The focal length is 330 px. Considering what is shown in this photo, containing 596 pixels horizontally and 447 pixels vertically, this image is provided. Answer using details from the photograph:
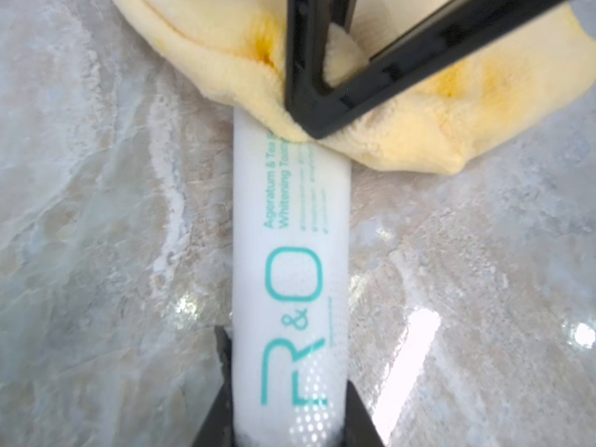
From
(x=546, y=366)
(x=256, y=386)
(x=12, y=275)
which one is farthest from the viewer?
(x=546, y=366)

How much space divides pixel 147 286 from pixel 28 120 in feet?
0.228

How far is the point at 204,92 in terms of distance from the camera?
10.3 cm

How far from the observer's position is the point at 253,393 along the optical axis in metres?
0.079

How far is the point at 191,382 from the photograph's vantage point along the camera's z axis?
0.334ft

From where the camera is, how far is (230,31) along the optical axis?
0.098m

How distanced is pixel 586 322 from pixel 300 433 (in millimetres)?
118

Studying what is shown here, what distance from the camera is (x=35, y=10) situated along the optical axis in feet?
0.402

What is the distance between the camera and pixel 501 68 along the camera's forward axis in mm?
114

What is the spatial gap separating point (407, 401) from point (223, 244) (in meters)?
0.075

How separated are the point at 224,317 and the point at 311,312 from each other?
36 millimetres

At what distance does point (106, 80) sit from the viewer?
0.120m

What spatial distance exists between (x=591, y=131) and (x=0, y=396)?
0.780 feet

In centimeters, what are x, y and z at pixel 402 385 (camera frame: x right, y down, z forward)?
(3.3, 4.8, 11.2)

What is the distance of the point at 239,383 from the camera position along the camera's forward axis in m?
0.082

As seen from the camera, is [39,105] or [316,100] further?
[39,105]

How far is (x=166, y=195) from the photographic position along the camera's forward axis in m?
0.113

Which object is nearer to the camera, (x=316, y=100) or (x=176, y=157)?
(x=316, y=100)

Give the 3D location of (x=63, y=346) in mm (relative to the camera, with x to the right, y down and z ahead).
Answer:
(-69, 33, 98)

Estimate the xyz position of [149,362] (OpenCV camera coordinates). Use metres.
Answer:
(-0.044, 0.038, 0.101)

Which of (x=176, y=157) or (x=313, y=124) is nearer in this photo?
(x=313, y=124)

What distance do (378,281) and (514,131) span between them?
69mm

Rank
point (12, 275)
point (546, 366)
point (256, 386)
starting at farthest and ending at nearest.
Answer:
point (546, 366) → point (12, 275) → point (256, 386)
